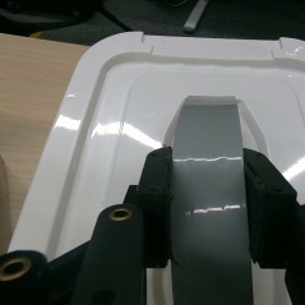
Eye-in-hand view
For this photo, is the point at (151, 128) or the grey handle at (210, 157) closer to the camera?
grey handle at (210, 157)
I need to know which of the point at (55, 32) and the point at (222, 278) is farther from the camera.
point at (55, 32)
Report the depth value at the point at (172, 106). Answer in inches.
7.3
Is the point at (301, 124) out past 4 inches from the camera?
yes
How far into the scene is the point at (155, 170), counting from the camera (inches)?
3.5
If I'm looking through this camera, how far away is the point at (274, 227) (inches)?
3.0
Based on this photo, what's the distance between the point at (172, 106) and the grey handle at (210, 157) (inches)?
3.9
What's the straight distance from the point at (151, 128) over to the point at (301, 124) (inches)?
3.8
